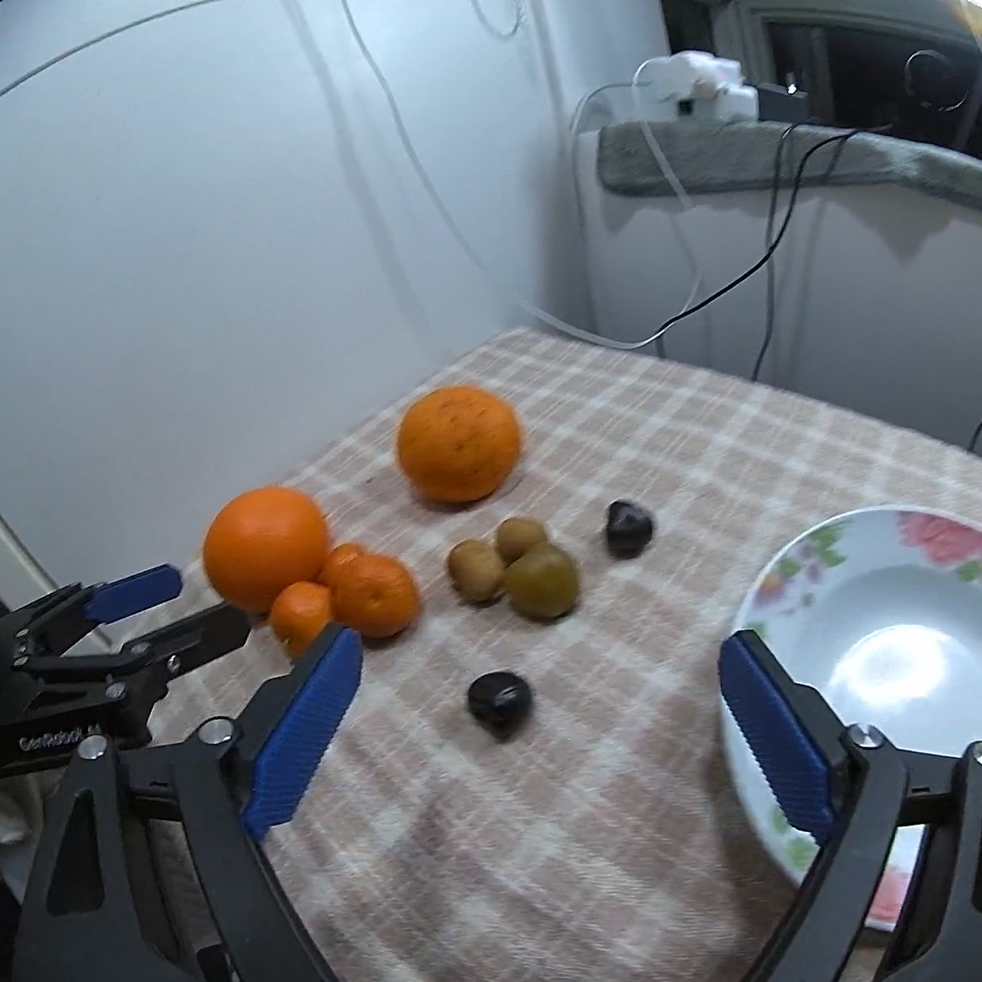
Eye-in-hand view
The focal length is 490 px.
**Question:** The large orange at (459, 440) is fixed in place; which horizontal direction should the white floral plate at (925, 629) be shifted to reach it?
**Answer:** Left.

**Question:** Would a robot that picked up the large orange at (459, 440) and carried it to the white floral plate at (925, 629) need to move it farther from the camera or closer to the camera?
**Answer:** Closer.

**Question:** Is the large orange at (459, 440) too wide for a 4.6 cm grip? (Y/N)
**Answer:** Y.

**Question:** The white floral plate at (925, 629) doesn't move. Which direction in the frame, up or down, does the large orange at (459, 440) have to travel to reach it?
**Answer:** Down.

